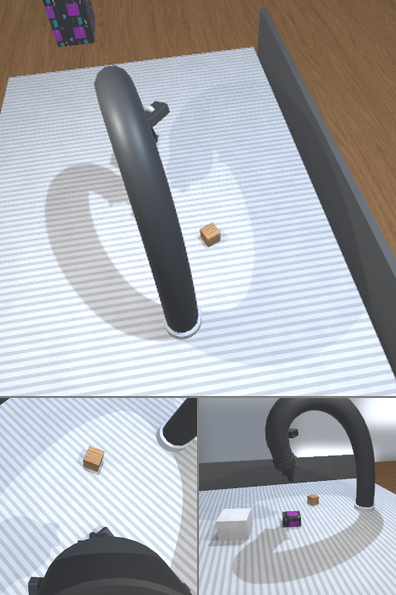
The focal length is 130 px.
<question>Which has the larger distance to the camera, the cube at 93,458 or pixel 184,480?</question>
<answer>Pixel 184,480.</answer>
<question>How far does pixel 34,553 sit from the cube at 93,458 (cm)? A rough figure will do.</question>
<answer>26 cm.</answer>
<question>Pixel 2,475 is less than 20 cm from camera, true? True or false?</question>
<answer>False.</answer>
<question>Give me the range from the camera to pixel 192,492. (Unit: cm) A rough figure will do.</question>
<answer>36 cm.</answer>
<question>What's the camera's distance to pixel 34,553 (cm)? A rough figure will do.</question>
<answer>29 cm.</answer>
